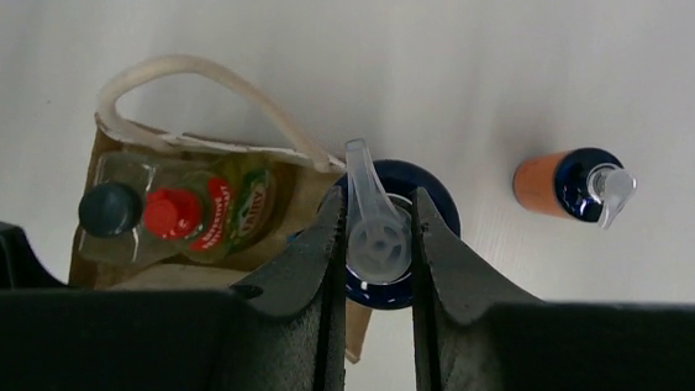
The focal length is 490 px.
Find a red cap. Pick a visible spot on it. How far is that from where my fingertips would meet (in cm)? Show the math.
Where the fingertips would meet: at (382, 193), depth ≈ 14.9 cm
Red cap: at (174, 212), depth ≈ 28.0 cm
Ahead = object depth - fingertip depth = 28.0 - 14.9 = 13.1 cm
Right of the fingertips ≈ -12.5 cm
Down from the fingertips ≈ 3.0 cm
Distance = √(ahead² + right² + down²) = √(13.1² + (-12.5)² + 3.0²) = 18.4 cm
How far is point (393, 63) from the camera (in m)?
0.50
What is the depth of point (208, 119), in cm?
48.9
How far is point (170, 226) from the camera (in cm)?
27.9
